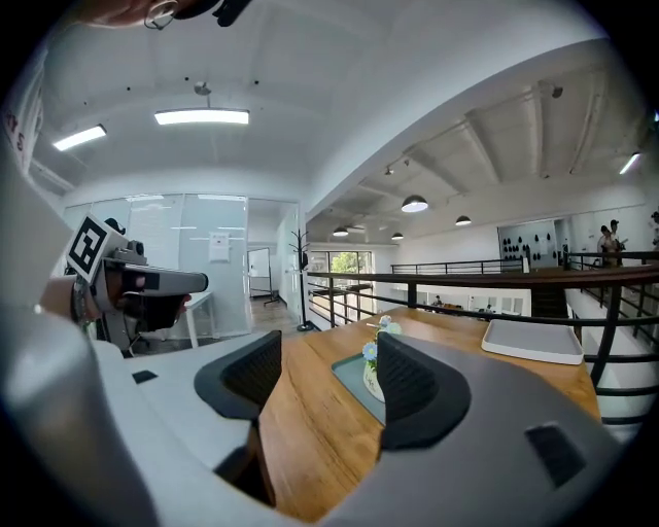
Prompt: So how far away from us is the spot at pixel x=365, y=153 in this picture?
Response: Around 1.4 meters.

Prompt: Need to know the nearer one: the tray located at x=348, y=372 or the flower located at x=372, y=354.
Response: The flower.

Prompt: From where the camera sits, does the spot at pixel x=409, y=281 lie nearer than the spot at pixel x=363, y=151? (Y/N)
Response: Y.

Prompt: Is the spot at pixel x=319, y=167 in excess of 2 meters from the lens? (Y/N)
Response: Y.

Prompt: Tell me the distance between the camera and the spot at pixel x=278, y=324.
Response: Around 2.9 meters.

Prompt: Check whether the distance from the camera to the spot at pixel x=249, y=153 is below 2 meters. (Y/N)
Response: N.

